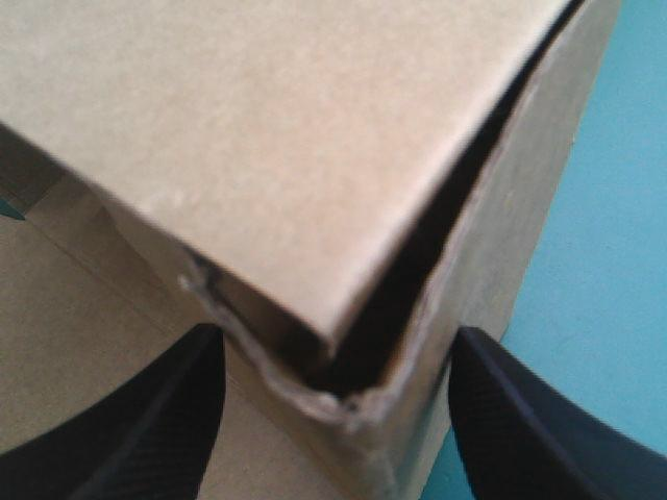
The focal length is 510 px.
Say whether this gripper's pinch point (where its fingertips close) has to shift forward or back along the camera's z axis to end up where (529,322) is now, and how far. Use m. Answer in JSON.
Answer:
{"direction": "forward", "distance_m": 0.120}

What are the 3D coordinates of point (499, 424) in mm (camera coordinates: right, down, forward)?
(30, 35, 92)

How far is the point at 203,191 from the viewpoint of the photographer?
0.075m

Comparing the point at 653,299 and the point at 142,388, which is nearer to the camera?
the point at 142,388

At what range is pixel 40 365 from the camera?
0.930 feet

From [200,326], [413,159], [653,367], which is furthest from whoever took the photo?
[653,367]

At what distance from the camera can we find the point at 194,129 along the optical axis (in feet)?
0.265

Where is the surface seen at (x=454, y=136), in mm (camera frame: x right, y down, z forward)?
(18, -13, 74)

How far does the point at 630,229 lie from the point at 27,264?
335 millimetres

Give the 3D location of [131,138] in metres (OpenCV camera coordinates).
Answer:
(-0.032, -0.014, 0.082)

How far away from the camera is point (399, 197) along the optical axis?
70 millimetres

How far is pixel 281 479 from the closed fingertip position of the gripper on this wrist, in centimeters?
13.8

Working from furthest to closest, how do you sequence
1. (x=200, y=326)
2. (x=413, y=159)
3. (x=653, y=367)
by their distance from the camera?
(x=653, y=367) > (x=200, y=326) > (x=413, y=159)

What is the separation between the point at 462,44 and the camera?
81 millimetres

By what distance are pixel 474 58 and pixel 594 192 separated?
21.5 centimetres

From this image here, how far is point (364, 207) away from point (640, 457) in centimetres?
5.1

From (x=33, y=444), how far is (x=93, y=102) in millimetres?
53

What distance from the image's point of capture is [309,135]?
3.03 inches

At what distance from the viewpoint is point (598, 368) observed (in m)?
0.228

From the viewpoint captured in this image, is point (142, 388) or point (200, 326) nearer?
point (142, 388)

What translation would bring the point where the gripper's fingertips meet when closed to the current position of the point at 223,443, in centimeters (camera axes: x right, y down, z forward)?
(-5.2, 7.0, 12.1)

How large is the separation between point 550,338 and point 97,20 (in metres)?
0.220

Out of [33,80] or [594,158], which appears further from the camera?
[594,158]

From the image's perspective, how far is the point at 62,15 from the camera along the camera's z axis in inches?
3.89

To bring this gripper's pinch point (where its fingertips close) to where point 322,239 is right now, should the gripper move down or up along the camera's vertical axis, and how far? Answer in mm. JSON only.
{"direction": "up", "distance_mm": 30}

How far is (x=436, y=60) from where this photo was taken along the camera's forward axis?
0.263ft

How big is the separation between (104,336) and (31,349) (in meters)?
0.044
